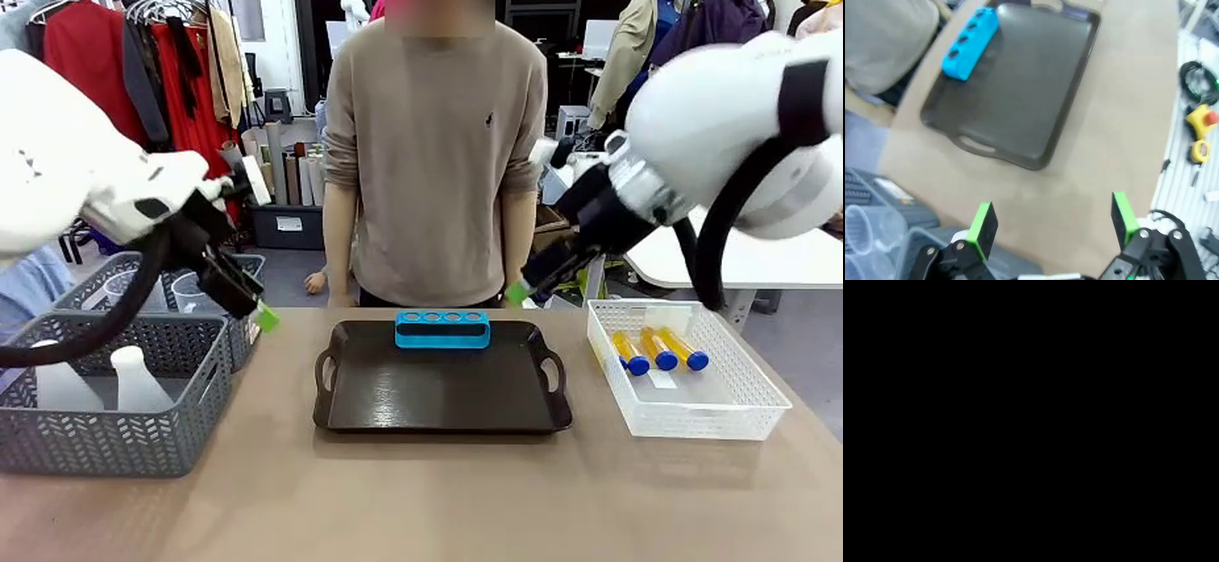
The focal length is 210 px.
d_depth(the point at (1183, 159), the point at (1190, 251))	43.1cm
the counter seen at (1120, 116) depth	39.8cm
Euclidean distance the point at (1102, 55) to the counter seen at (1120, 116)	14.7cm
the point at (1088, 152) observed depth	38.9cm
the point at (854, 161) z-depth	141.8cm
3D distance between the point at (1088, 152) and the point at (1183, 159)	34.0cm
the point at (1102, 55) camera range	42.6cm
